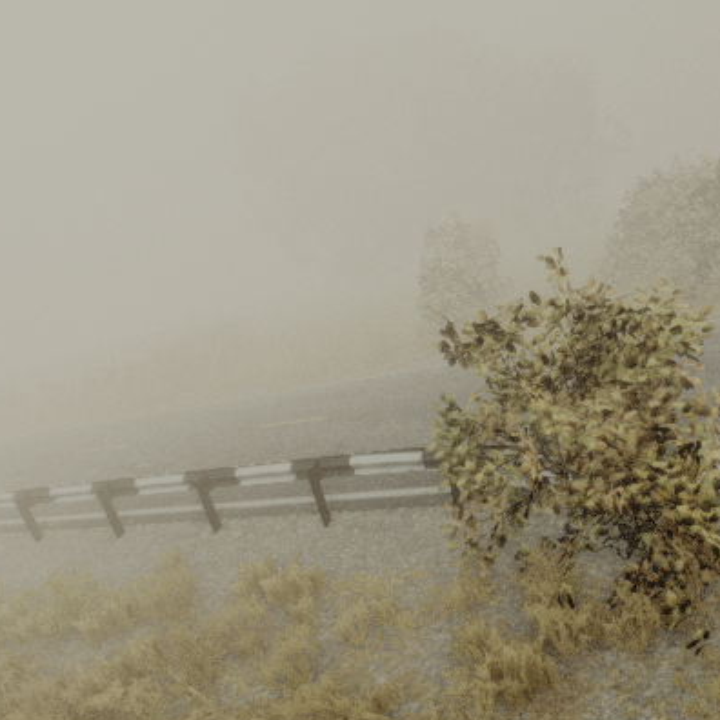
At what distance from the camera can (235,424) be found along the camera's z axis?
46.5ft

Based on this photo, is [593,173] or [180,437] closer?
[180,437]

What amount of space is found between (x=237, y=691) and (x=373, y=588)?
162 cm

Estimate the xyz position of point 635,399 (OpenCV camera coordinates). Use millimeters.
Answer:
(2024, 295, 4093)

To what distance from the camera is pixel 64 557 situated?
9.51 m

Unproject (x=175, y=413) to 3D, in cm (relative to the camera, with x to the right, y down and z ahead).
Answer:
(-551, 174, 1815)

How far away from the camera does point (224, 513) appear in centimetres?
913

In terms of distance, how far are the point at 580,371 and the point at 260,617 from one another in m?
4.20

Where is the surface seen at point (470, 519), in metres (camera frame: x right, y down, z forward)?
(0.99, 1.43, 4.98)

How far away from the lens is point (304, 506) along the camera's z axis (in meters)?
8.46

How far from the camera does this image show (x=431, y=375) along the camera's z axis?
13857 millimetres

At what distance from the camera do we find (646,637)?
13.0 ft

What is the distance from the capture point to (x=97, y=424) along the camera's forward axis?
20.2m

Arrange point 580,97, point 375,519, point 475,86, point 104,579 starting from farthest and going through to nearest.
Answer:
1. point 475,86
2. point 580,97
3. point 104,579
4. point 375,519

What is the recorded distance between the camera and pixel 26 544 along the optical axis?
34.8 feet

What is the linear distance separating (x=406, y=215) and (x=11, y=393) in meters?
30.3

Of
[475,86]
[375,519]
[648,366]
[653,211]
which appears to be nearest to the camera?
[648,366]

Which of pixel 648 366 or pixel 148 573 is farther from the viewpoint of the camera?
pixel 148 573

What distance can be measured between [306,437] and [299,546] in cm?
405

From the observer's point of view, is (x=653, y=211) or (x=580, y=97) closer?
(x=653, y=211)
